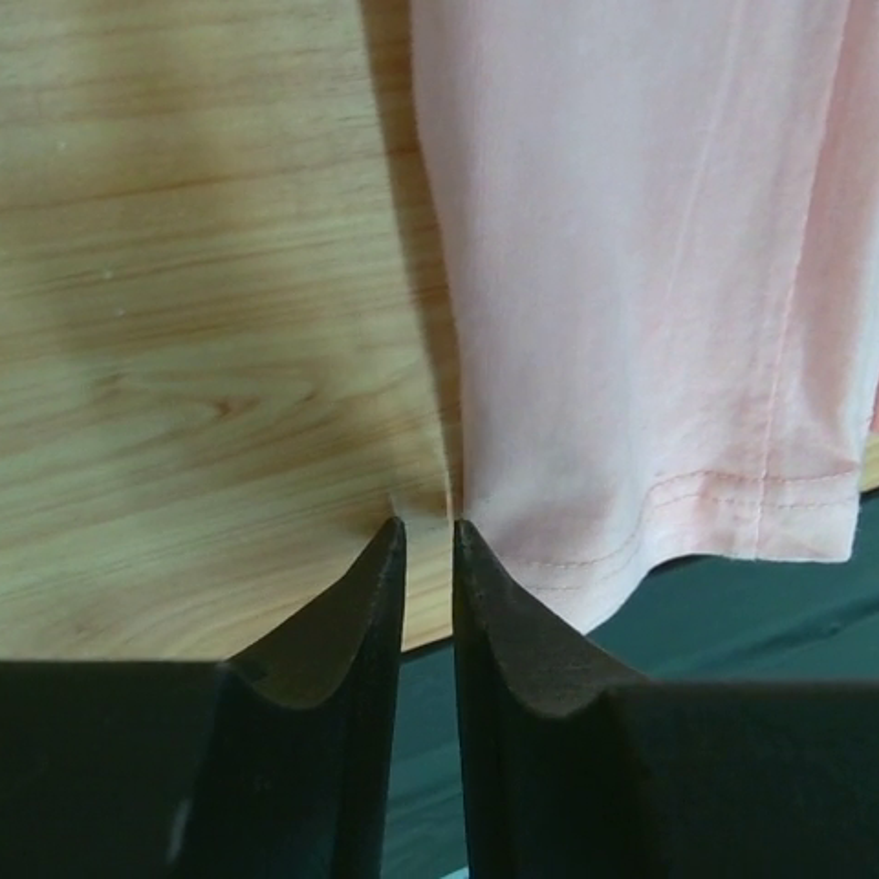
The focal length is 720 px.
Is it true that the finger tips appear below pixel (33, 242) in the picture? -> yes
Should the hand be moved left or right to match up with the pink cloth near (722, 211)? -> right
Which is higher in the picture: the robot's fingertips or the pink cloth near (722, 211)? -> the pink cloth near (722, 211)
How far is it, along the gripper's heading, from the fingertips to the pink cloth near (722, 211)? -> 3.9 cm
